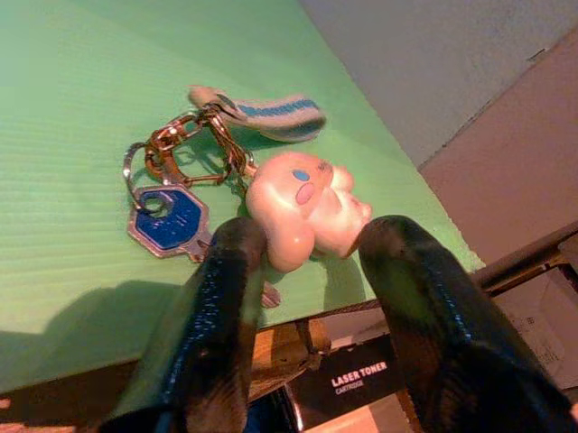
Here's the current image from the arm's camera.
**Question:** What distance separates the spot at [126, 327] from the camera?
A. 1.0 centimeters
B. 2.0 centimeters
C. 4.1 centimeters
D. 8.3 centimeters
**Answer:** D. 8.3 centimeters

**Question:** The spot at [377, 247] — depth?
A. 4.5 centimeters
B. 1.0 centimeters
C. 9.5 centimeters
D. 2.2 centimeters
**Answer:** C. 9.5 centimeters

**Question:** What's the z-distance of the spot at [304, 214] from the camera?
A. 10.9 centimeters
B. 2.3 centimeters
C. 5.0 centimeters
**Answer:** A. 10.9 centimeters

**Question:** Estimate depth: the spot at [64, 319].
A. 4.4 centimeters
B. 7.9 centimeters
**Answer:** B. 7.9 centimeters

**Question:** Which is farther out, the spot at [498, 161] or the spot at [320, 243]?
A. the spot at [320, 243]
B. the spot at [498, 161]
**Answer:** B. the spot at [498, 161]

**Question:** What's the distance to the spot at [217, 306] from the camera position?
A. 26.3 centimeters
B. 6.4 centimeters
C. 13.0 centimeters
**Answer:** B. 6.4 centimeters

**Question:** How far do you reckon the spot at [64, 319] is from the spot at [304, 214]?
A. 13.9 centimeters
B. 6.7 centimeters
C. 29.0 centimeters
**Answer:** B. 6.7 centimeters

